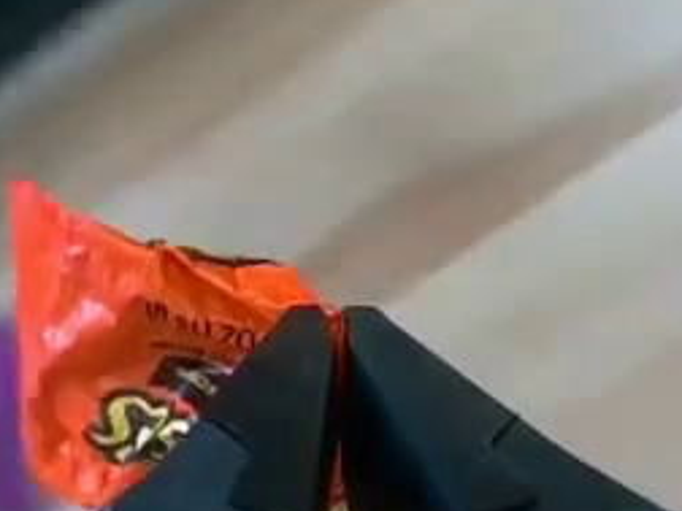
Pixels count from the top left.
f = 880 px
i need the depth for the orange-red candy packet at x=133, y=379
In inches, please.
4.4
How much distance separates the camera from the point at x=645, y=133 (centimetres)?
20.5
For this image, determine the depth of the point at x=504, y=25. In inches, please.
7.9
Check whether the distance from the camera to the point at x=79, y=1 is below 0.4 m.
yep
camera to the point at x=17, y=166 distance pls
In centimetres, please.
20.3
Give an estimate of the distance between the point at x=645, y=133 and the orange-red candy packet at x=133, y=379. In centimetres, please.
14.0
